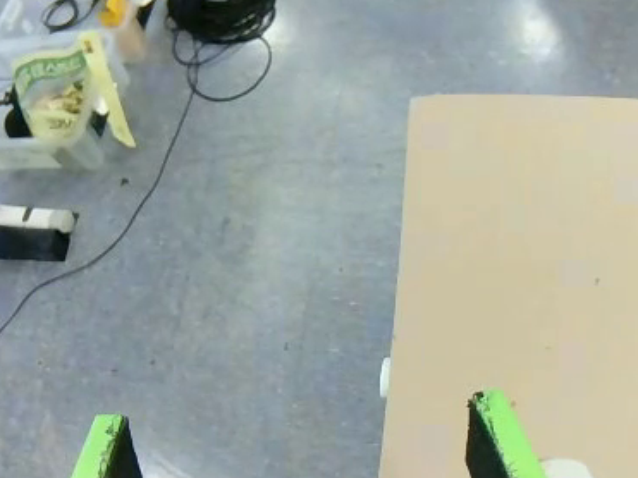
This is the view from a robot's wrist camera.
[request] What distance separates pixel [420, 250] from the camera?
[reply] roughly 41 centimeters
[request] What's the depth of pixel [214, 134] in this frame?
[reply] roughly 162 centimeters
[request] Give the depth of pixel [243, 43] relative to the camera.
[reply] roughly 173 centimeters
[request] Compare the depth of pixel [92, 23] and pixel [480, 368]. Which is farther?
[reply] pixel [92, 23]
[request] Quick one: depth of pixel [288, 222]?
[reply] roughly 148 centimeters
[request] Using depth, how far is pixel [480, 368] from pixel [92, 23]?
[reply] roughly 187 centimeters
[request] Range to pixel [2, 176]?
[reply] roughly 173 centimeters
